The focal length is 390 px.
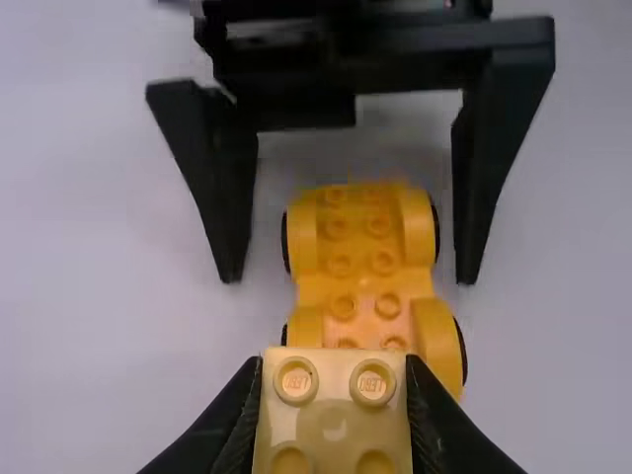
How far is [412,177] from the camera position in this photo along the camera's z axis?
0.630 ft

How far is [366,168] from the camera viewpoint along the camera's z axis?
0.196 metres

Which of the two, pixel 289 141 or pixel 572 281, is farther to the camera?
pixel 289 141

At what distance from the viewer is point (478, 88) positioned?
4.89 inches

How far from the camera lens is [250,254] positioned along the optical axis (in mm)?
177

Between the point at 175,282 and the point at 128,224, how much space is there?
43 mm

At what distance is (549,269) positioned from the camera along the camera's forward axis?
0.165 metres

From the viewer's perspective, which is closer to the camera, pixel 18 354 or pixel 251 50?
pixel 251 50

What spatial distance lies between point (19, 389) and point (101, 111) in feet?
0.516

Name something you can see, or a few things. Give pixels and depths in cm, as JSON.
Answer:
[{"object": "block", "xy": [335, 430], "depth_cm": 8.0}]

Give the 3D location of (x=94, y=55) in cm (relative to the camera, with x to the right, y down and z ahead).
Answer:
(-15.4, -12.4, 25.5)

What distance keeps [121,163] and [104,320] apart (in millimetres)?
89

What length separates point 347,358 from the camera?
86 millimetres

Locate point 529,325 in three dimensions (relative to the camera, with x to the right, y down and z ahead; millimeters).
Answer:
(83, 34, 154)

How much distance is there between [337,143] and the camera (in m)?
0.205

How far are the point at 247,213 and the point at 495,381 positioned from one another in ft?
0.397

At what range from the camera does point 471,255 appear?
0.139m

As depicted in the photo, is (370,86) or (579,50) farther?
(579,50)
